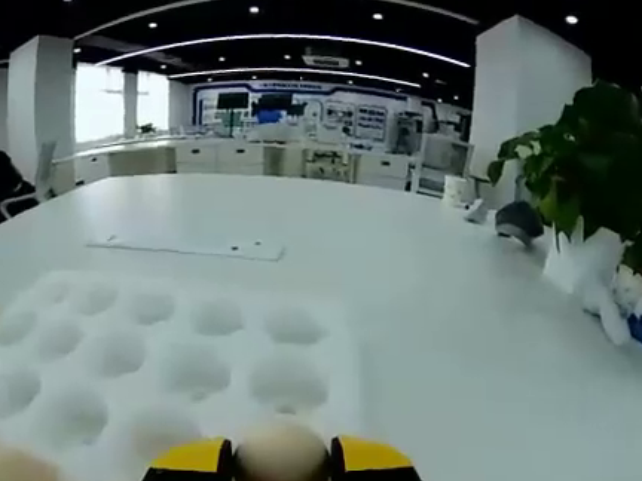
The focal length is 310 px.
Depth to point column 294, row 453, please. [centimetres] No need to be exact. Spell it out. Nine centimetres
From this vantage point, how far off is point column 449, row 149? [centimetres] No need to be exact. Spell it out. Two hundred sixty-seven centimetres
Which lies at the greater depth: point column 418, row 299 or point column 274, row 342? Point column 418, row 299
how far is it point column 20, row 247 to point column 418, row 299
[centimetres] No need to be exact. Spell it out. Sixty-two centimetres
